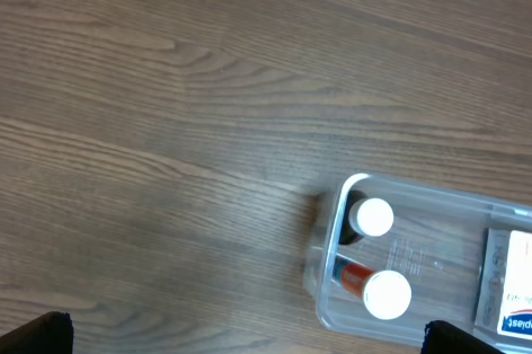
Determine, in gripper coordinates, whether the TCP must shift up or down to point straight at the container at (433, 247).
down

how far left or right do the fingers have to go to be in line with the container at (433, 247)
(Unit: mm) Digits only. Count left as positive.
-210

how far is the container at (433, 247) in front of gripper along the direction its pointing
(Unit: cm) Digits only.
27.5

